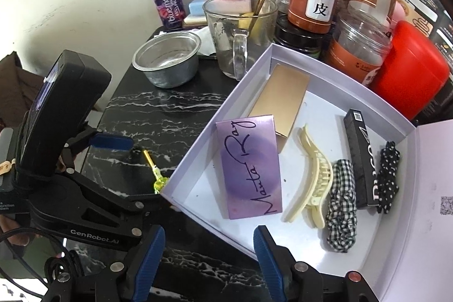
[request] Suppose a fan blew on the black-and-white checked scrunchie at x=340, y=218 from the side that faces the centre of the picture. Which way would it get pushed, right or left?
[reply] right
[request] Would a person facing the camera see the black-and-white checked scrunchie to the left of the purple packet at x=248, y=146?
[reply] yes
